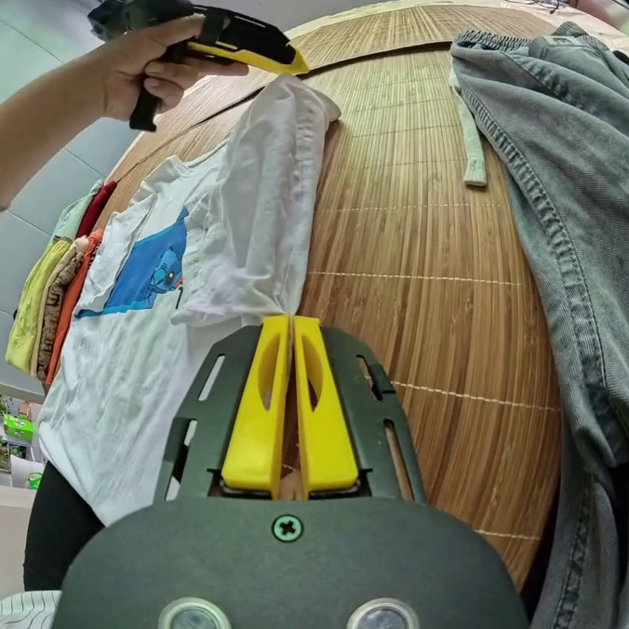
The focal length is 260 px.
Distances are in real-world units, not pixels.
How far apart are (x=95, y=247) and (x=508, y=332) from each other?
2.740 feet

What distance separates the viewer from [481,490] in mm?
103

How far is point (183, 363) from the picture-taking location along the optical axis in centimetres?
22.5

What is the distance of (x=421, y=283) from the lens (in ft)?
0.546

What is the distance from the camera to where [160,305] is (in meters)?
0.274

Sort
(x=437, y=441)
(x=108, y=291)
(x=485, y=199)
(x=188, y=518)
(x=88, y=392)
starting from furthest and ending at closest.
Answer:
(x=108, y=291) → (x=88, y=392) → (x=485, y=199) → (x=437, y=441) → (x=188, y=518)

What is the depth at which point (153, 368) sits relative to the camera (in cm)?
24.0

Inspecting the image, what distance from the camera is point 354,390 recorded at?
0.269ft

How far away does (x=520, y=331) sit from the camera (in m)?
0.126

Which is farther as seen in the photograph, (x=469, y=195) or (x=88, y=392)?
(x=88, y=392)

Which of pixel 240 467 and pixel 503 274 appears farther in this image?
pixel 503 274

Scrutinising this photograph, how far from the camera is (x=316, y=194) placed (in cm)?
24.2

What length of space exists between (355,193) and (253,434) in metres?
0.220

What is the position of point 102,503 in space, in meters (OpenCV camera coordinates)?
(-0.257, 0.229, 0.195)

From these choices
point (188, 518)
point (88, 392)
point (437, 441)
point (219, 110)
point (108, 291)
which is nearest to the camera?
point (188, 518)

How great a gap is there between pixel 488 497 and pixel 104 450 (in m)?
0.385

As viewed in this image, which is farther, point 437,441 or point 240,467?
point 437,441

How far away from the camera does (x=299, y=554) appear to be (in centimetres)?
3.7

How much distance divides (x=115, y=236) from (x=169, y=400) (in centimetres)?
43.0

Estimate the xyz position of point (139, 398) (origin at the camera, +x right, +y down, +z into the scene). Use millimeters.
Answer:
(-190, 89, 232)

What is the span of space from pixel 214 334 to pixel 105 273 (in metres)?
0.366

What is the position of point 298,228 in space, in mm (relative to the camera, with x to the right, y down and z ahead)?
(-13, -74, 216)

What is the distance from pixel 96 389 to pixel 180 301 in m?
0.202
